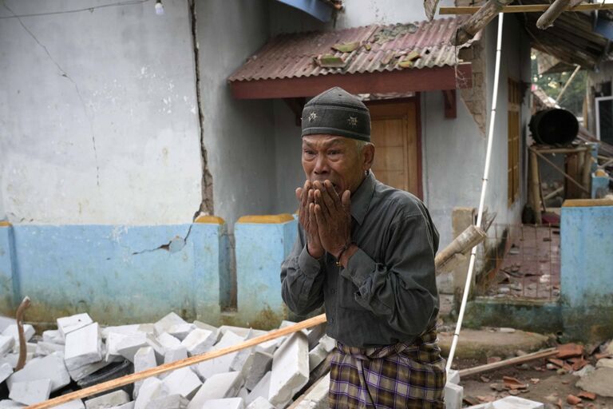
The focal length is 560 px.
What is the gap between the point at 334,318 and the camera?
84.4 inches

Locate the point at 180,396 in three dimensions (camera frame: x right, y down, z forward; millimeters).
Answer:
(-977, 1492, 4371)

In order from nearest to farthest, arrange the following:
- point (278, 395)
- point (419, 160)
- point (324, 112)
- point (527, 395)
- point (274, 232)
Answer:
point (324, 112)
point (278, 395)
point (527, 395)
point (274, 232)
point (419, 160)

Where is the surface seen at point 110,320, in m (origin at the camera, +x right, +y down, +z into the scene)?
(-2.45, 1.45, 7.04)

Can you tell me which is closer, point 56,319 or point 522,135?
point 56,319

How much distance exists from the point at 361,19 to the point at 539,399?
208 inches

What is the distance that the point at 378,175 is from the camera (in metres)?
7.73

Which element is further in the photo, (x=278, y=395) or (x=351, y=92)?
(x=351, y=92)

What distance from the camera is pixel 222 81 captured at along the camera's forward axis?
22.7 ft

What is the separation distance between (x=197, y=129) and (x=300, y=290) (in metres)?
4.76

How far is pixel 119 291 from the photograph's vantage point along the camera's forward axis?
6.96m

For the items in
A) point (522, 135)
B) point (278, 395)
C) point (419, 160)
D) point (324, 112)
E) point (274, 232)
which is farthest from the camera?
point (522, 135)

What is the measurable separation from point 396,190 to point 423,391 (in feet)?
2.45

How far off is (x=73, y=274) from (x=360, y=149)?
19.9ft

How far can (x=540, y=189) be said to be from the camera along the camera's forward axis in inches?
501

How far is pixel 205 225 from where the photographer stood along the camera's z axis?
6.52m

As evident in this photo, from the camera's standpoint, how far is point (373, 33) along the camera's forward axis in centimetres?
738

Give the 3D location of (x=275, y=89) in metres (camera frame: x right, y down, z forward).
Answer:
(-0.37, -1.37, 6.74)

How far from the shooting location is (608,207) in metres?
5.42

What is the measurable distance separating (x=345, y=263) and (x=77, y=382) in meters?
4.11

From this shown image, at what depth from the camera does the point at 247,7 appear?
296 inches

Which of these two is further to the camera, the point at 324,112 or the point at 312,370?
the point at 312,370

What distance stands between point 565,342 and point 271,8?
19.0 ft
